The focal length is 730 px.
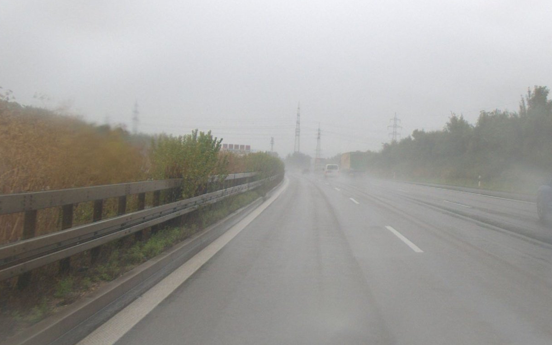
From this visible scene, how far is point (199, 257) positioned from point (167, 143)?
4.96 meters

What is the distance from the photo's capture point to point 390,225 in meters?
19.2

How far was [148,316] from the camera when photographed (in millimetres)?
7678

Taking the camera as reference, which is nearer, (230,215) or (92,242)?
(92,242)

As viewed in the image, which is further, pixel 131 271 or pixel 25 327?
pixel 131 271

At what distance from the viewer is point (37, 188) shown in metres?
9.03

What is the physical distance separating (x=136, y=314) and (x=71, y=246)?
138cm

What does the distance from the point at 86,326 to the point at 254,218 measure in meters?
15.0

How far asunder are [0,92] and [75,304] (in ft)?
8.21

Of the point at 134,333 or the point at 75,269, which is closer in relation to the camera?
the point at 134,333

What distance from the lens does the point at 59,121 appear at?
905 centimetres

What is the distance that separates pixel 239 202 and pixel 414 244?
1103 centimetres

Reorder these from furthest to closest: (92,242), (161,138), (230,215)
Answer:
(230,215) > (161,138) > (92,242)

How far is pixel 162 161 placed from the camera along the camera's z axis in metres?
15.7

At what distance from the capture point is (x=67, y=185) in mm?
9677

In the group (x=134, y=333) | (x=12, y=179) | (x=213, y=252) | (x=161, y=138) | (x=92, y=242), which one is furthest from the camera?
(x=161, y=138)

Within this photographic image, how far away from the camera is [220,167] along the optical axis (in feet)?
68.9

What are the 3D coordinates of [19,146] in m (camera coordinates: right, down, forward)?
(-2.69, -0.26, 7.97)

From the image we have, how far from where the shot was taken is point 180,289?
370 inches

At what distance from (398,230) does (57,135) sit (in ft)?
34.2

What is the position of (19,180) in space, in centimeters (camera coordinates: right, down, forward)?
(-267, 8, 791)

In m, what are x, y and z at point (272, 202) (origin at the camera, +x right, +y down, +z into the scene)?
(-0.14, 1.21, 30.77)

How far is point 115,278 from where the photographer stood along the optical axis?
30.6 feet
